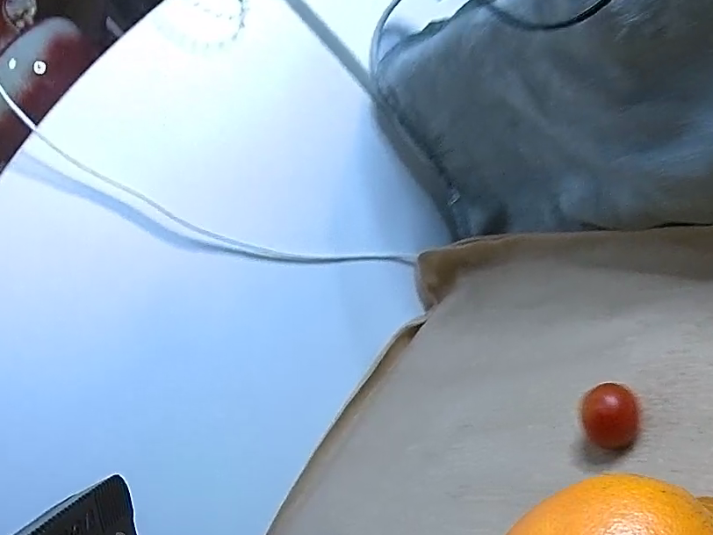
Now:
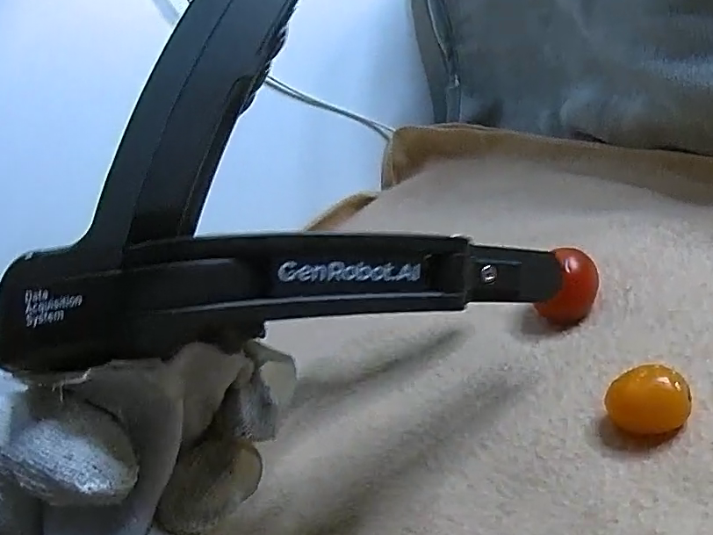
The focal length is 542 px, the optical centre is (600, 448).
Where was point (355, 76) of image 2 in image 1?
[360, 216]
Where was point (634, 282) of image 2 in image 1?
[671, 392]
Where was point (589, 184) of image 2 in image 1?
[609, 280]
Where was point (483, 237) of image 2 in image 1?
[529, 356]
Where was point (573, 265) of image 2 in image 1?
[613, 402]
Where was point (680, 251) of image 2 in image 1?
[705, 346]
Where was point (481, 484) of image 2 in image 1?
out of view
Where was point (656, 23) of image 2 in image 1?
[614, 116]
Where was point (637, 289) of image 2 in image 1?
[674, 400]
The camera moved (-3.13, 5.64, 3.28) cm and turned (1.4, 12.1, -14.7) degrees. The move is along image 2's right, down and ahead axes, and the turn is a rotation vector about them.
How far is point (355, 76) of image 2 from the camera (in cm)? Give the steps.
Match in image 1: (360, 216)
Lens distortion: too large to triangulate
Estimated depth ≈ 31.4 cm
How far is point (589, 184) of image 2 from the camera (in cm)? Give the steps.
Match in image 1: (609, 280)
Lens distortion: too large to triangulate
Estimated depth ≈ 30.2 cm
